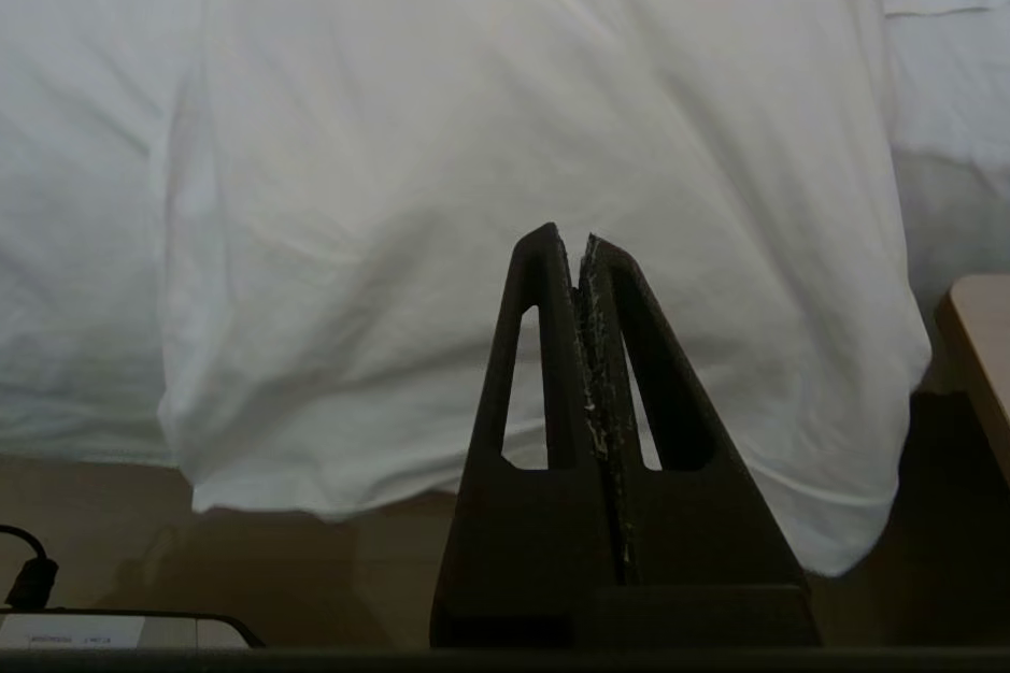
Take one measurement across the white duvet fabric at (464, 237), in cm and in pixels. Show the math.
True span: about 34.9 cm
Edges: (164, 237), (901, 237)
Span in pixels = 901 - 164 = 737 px
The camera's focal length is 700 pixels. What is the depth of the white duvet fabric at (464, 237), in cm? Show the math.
Depth = focal length * true span / span in pixels = 700 * 34.9 / 737 = 33.1 cm
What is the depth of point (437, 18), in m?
0.310
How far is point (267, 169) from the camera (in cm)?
31.7
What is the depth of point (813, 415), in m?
0.351
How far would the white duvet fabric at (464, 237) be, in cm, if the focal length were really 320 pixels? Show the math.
Depth = focal length * true span / span in pixels = 320 * 34.9 / 737 = 15.2 cm
